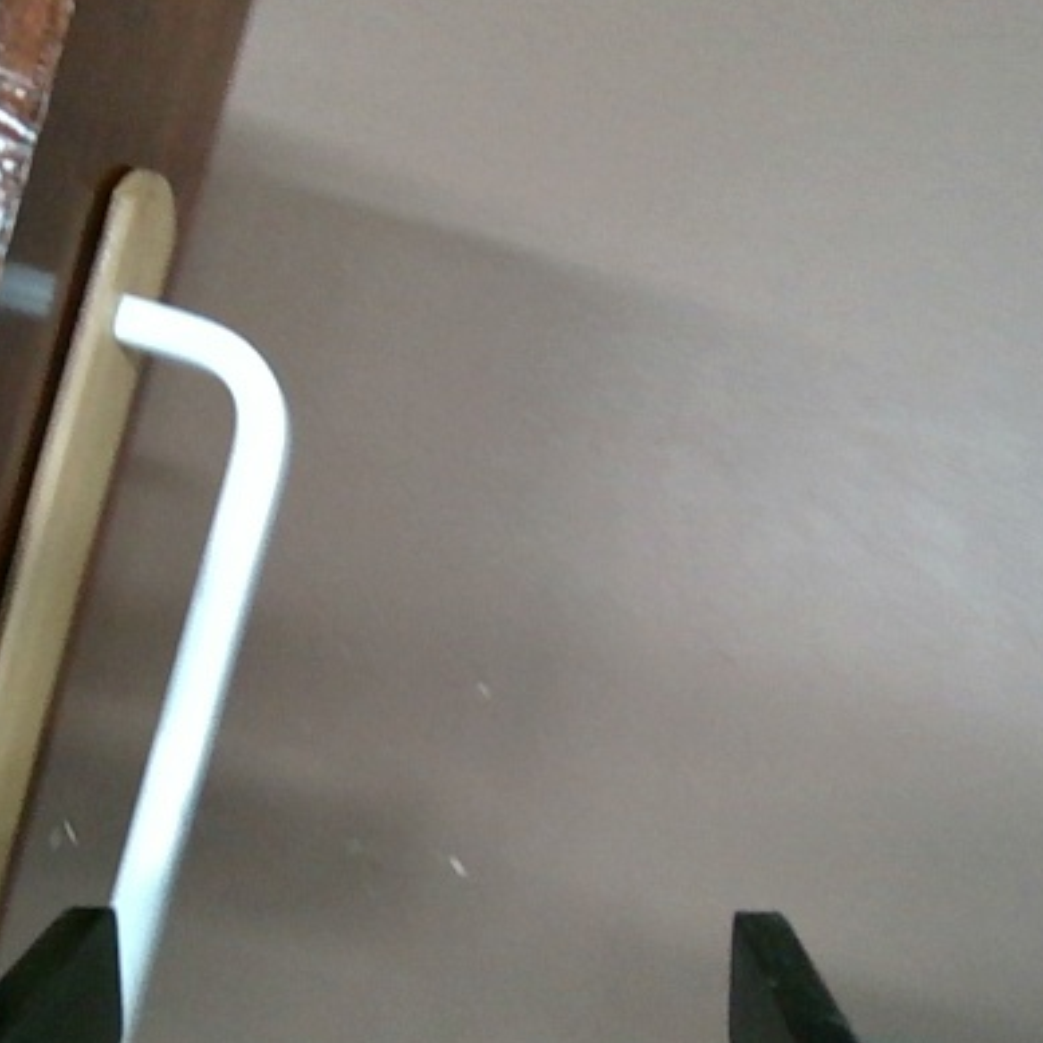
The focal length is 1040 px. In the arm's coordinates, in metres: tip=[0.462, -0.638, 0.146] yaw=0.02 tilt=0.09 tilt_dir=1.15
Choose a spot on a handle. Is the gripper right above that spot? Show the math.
Handle: pixel (205, 647)
Where the gripper would land: (439, 776)
Error right in the image ≈ -0.034 m
Error up in the image ≈ 0.052 m
Image right, in the arm's axes = (cos(yaw), sin(yaw)) = (cos(0.02), sin(0.02)) = (1.000, 0.020)
Image up, in the arm's axes = (-sin(yaw), cos(yaw)) = (-0.020, 1.000)
Move = error right × image right + error up × image up = -0.034 × (1.000, 0.020) + 0.052 × (-0.020, 1.000) = (-0.035, 0.051) m
Goal = tip + move = (0.462, -0.638) + (-0.035, 0.051) = (0.427, -0.587) m
Distance to move = √((-0.035)² + 0.051²) = 0.062 m
Lined up (within 0.02 m)? 0.062 ≥ 0.02, so no
